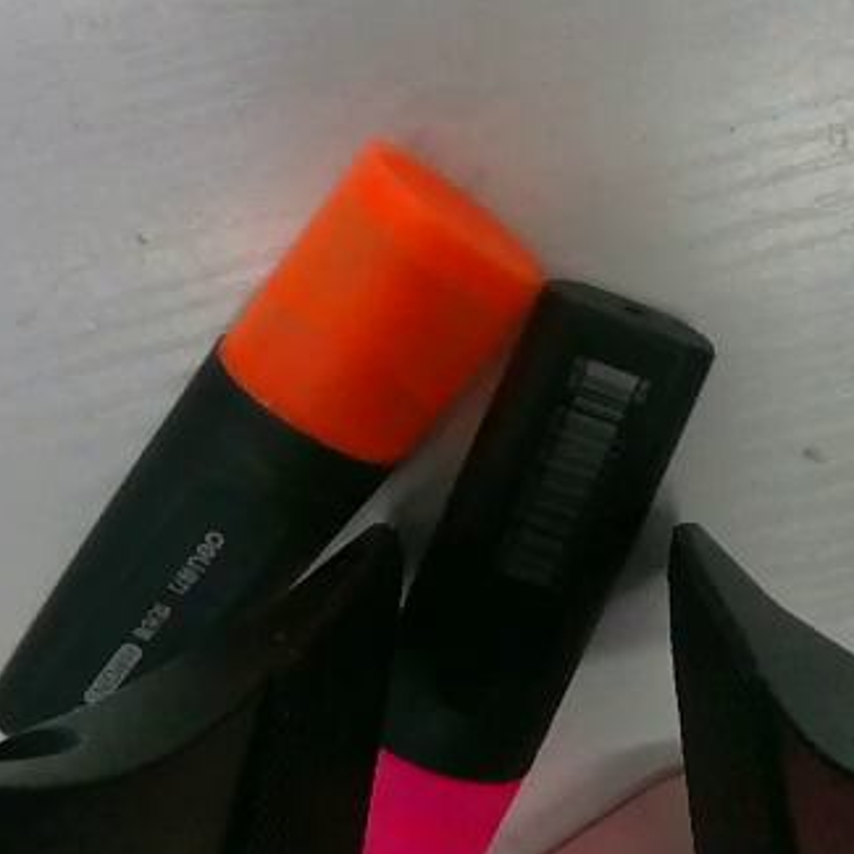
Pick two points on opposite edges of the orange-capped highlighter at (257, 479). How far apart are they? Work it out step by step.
Actual size: about 2.6 cm
Endpoints: (170, 412), (333, 537)
Apparent size = sqrt((333 - 170)^2 + (537 - 412)^2) = 205 px
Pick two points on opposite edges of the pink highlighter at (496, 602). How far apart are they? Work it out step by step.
Actual size: about 2.5 cm
Endpoints: (418, 568), (586, 642)
Apparent size = sqrt((586 - 418)^2 + (642 - 568)^2) = 184 px
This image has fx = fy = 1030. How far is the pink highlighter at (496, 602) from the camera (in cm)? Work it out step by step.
Distance = focal length * actual size / apparent size = 1030 * 2.5 / 184 = 14.0 cm
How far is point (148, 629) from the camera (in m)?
0.14
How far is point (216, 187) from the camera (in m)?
0.13
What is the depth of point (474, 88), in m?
0.12
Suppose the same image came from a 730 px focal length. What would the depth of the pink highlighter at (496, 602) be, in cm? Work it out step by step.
Distance = focal length * actual size / apparent size = 730 * 2.5 / 184 = 9.9 cm
